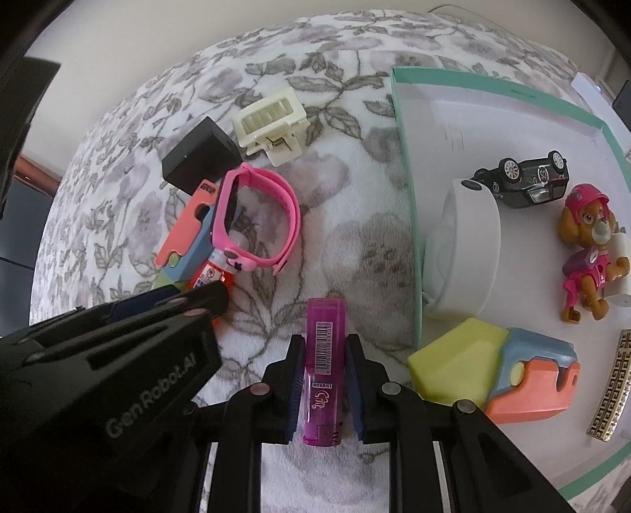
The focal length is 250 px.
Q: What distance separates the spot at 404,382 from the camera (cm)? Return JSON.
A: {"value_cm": 11.0}
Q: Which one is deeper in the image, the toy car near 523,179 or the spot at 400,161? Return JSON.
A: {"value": "spot at 400,161"}
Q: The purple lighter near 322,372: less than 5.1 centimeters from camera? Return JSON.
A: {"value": false}
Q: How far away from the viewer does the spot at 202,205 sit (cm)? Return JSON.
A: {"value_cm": 15.3}
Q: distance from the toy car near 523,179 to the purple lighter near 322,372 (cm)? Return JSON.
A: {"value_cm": 14.3}
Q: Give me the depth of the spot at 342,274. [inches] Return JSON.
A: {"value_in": 5.3}
